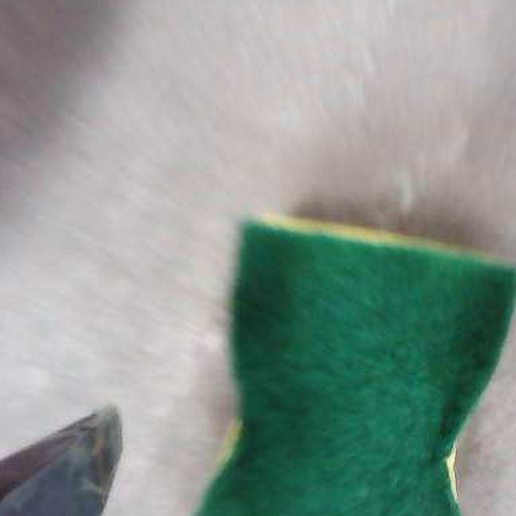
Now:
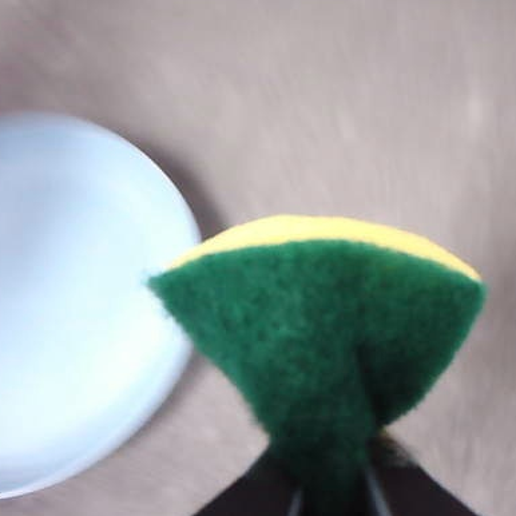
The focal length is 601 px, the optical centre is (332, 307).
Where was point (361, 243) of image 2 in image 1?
moved
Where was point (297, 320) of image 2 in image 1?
moved
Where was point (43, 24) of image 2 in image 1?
out of view
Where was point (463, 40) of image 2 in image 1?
out of view
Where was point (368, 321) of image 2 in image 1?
moved
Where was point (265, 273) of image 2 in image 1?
moved
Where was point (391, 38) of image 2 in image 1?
out of view
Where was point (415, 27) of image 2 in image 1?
out of view
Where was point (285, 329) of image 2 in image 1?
moved
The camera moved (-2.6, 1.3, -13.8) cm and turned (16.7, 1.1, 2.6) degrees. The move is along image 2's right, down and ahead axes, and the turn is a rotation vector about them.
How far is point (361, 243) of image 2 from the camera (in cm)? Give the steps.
In image 1: it moved, so can't triangulate
Depth ~ 9.6 cm
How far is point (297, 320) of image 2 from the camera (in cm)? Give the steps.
In image 1: it moved, so can't triangulate
Depth ~ 9.4 cm
